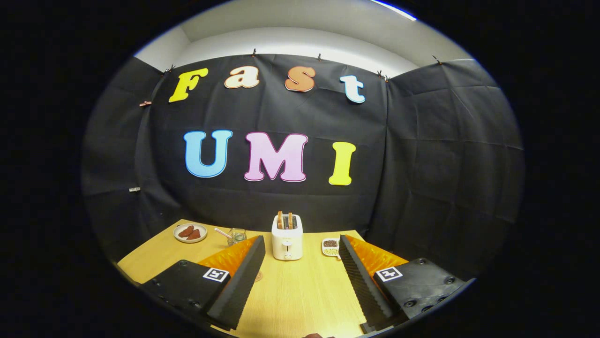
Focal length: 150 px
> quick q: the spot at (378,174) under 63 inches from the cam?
Yes
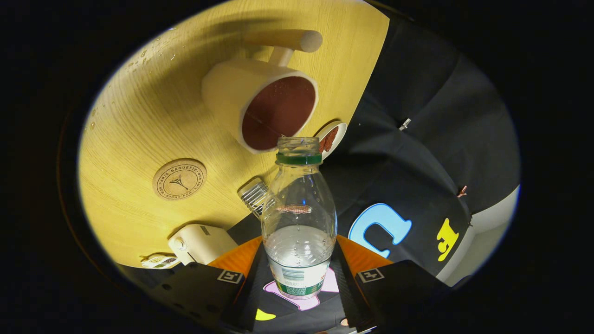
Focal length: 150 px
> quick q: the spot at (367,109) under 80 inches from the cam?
Yes
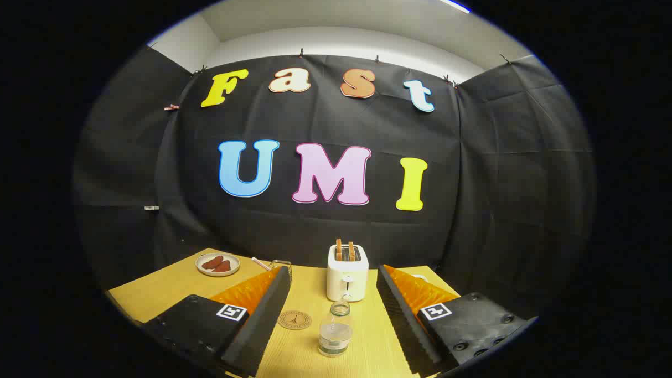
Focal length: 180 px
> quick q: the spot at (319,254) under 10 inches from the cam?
No
